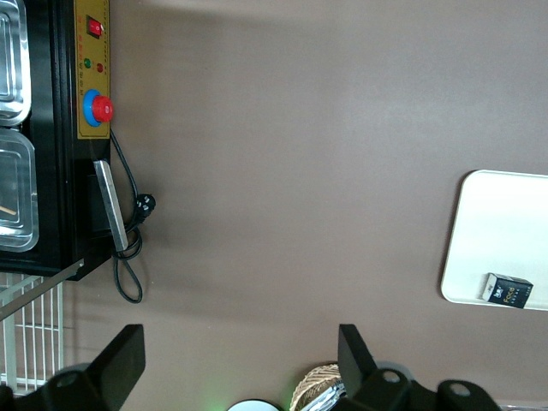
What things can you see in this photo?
There is a black machine with a control panel and a coiled cable, clear plastic containers, a white wire rack, a white tray with a small dark box, a woven item, and black gripper parts.
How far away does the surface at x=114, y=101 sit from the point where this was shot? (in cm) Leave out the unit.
57.9
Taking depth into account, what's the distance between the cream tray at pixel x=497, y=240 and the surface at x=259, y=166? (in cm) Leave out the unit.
46.1
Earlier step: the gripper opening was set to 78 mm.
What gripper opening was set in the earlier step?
The gripper opening was set to 78 mm.
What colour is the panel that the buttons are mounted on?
The panel is yellow.
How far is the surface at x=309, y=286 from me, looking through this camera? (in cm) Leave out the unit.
64.6
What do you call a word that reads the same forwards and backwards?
It is called a palindrome.
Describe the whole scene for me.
A plain, brownish-grey surface fills most of the view, with a black machine and its coiled cable at the left and a pale tray at the right. A white wire rack sits at the lower left, and a woven item and a round white object are partly visible at the bottom. Two black gripper parts reach in from the bottom edge.
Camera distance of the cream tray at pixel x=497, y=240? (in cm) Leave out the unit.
61.4
